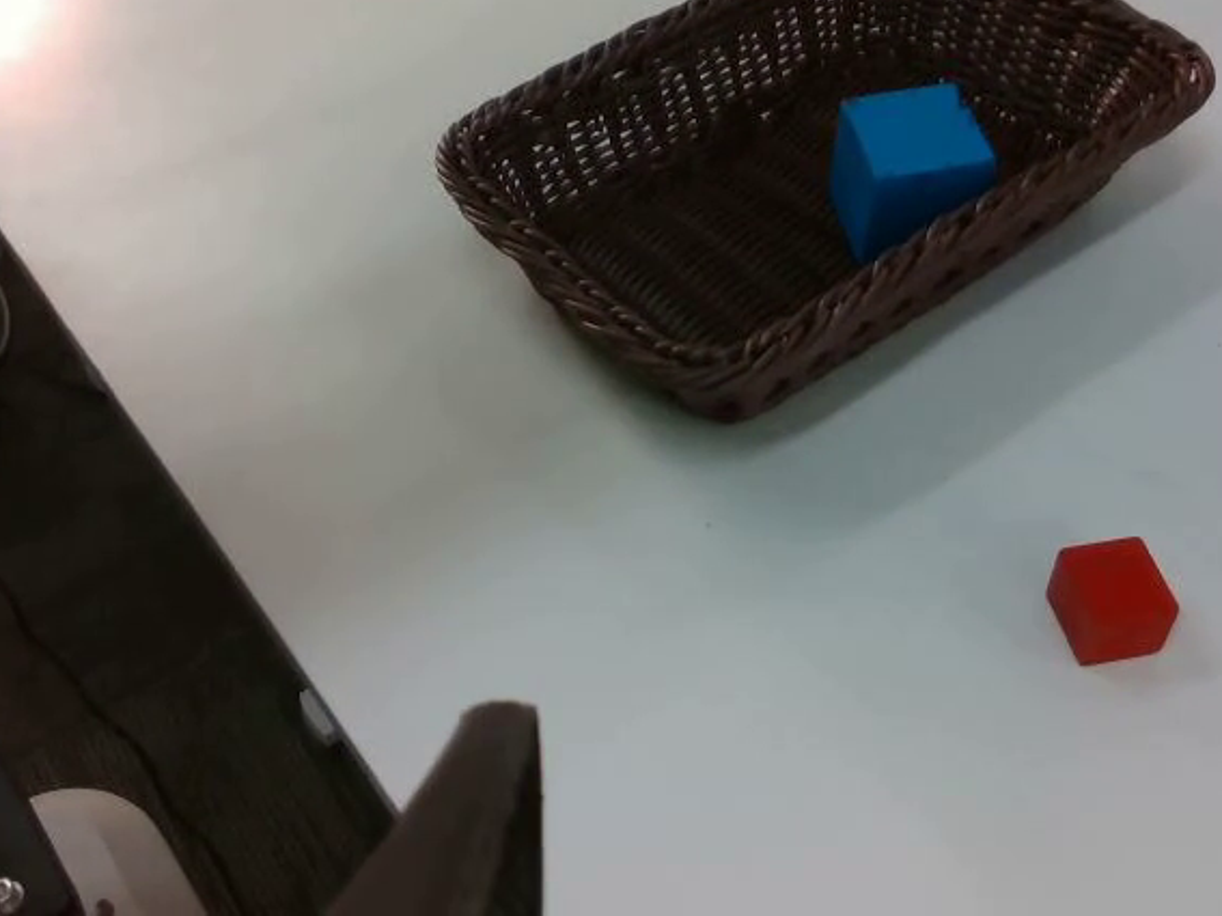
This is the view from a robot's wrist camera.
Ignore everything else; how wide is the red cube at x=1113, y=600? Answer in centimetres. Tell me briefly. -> The true width of the red cube at x=1113, y=600 is 3.8 cm.
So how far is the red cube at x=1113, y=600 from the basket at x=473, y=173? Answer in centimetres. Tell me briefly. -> The 3D distance between the red cube at x=1113, y=600 and the basket at x=473, y=173 comes to 28.8 cm.
